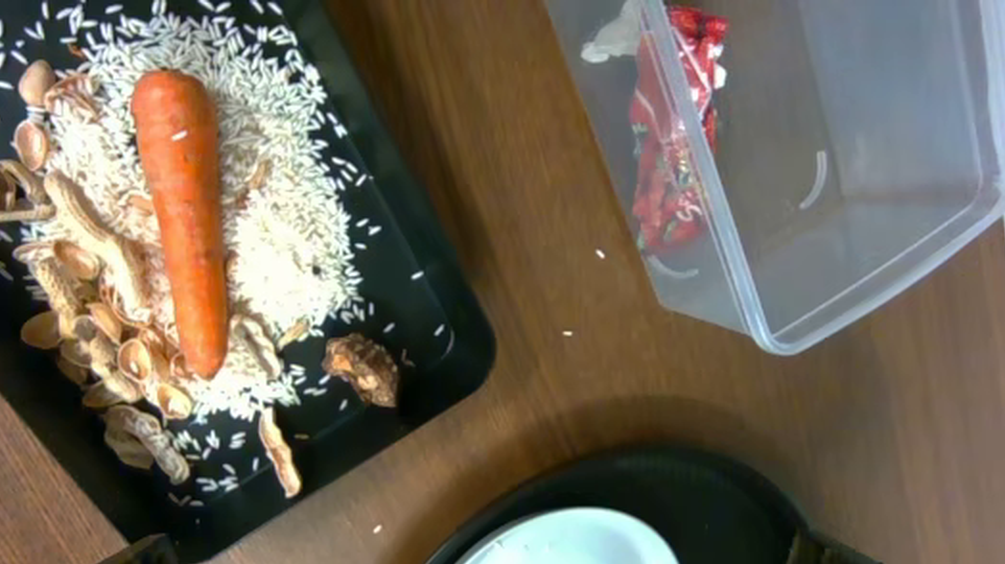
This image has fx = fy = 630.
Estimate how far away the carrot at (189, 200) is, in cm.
26.4
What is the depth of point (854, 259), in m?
0.35
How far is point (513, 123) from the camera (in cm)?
33.1
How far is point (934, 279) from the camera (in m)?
0.47
